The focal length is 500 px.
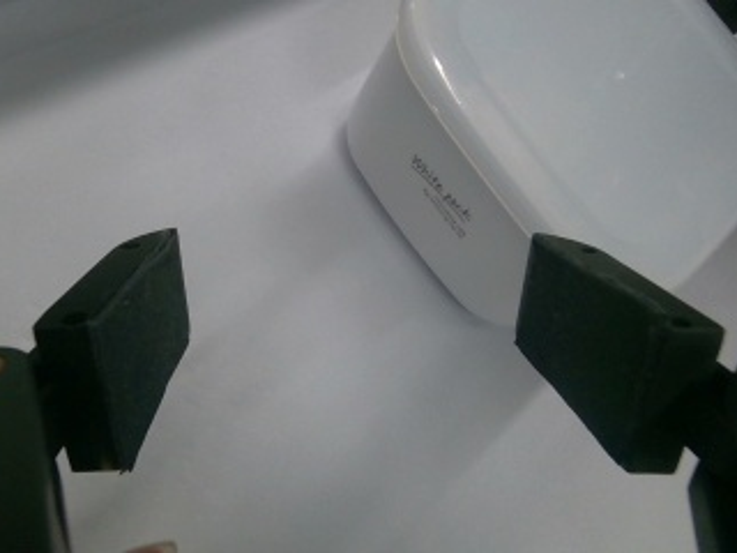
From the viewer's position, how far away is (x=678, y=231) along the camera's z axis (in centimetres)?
14.5

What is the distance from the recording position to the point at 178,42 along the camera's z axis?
174 mm

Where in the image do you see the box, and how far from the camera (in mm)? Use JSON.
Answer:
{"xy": [572, 127], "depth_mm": 143}

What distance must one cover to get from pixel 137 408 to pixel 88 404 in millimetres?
11

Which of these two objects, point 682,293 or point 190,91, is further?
point 682,293

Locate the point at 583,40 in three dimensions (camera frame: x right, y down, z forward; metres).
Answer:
(0.063, -0.070, 0.154)

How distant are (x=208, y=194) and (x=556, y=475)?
155 mm

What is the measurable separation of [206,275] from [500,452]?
0.116 m

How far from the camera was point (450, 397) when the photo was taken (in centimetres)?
17.4

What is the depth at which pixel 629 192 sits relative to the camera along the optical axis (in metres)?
0.144

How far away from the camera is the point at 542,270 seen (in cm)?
10.4

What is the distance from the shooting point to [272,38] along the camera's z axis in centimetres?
19.0

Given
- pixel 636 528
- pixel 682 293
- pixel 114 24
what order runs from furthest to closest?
pixel 682 293 → pixel 636 528 → pixel 114 24

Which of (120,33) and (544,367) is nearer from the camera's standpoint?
(544,367)

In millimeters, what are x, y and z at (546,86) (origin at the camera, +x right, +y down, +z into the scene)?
(49, -53, 143)

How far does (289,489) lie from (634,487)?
0.132 metres

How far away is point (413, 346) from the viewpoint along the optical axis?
174mm

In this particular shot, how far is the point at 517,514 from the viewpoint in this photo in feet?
0.561
